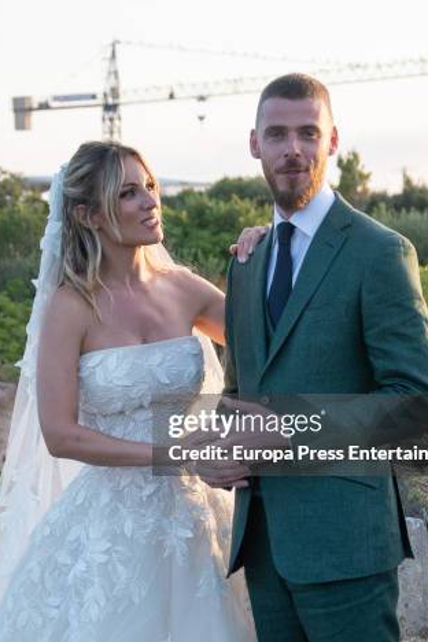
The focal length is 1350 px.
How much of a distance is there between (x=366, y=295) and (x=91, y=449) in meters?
1.18

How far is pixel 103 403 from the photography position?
433cm

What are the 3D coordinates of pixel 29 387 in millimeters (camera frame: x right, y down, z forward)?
(-654, 236, 4780)

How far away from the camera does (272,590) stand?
373 centimetres

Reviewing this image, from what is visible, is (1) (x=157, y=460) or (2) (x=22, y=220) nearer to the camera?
(1) (x=157, y=460)

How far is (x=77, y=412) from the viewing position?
167 inches

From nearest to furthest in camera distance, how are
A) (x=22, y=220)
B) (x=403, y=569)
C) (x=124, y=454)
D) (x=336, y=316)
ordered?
(x=336, y=316) < (x=124, y=454) < (x=403, y=569) < (x=22, y=220)

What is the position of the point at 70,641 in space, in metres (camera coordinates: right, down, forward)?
(-0.45, 1.02, 4.29)

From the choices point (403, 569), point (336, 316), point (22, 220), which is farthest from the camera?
point (22, 220)

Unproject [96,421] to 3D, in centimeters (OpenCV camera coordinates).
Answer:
(-38, 33, 440)

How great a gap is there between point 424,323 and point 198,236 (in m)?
16.6

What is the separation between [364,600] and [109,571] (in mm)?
1082

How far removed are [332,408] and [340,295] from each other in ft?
0.96

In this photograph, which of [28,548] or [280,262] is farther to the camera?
[28,548]

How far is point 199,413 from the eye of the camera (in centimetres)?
448

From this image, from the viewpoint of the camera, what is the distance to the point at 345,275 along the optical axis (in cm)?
352

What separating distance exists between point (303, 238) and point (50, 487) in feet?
5.17

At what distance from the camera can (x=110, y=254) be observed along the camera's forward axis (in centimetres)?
443

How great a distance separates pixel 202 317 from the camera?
4626mm

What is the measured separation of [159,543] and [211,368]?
653mm

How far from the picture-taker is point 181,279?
4627mm

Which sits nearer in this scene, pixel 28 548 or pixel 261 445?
pixel 261 445

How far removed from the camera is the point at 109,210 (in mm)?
4280
